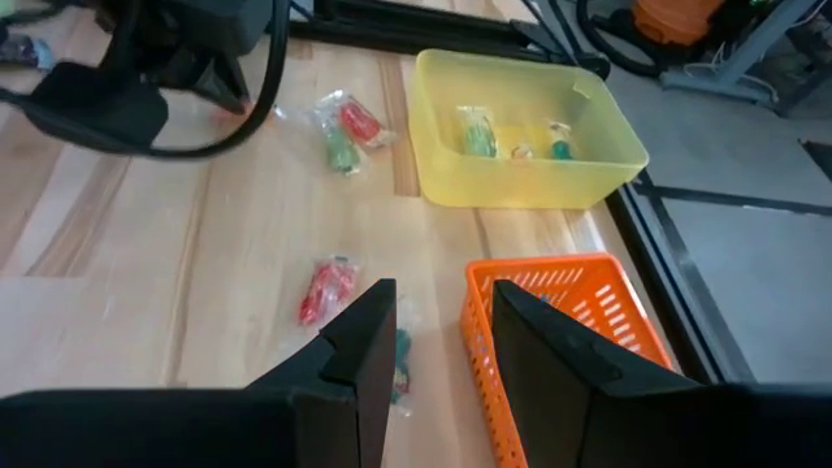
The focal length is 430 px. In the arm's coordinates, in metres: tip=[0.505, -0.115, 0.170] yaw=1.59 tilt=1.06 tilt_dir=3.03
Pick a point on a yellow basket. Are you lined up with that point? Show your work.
Yellow basket: at (521, 130)
Going straight down, the gripper lands at: (366, 452)
Offset right in the picture: about 0.136 m
Offset up in the picture: about 0.302 m
Picture right, in the arm's axes = (cos(yaw), sin(yaw)) = (cos(1.59), sin(1.59)) = (-0.019, 1.000)
Picture up, in the arm's axes = (-sin(yaw), cos(yaw)) = (-1.000, -0.019)
Move = offset right * picture right + offset up * picture up = 0.136 * (-0.019, 1.000) + 0.302 * (-1.000, -0.019) = (-0.305, 0.130) m
Target = tip + move = (0.505, -0.115) + (-0.305, 0.130) = (0.200, 0.015) m
Distance to move = sqrt((-0.305)^2 + 0.130^2) = 0.332 m
Lined up (within 0.02 m)? 0.332 >= 0.02, so no
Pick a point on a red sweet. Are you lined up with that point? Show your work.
Red sweet: at (325, 289)
Going straight down, the gripper lands at: (366, 452)
Offset right in the picture: about -0.036 m
Offset up in the picture: about 0.093 m
Picture right, in the arm's axes = (cos(yaw), sin(yaw)) = (cos(1.59), sin(1.59)) = (-0.019, 1.000)
Picture up, in the arm's axes = (-sin(yaw), cos(yaw)) = (-1.000, -0.019)
Move = offset right * picture right + offset up * picture up = -0.036 * (-0.019, 1.000) + 0.093 * (-1.000, -0.019) = (-0.092, -0.038) m
Target = tip + move = (0.505, -0.115) + (-0.092, -0.038) = (0.413, -0.153) m
Distance to move = sqrt((-0.092)^2 + (-0.038)^2) = 0.100 m
Lined up (within 0.02 m)? 0.100 >= 0.02, so no
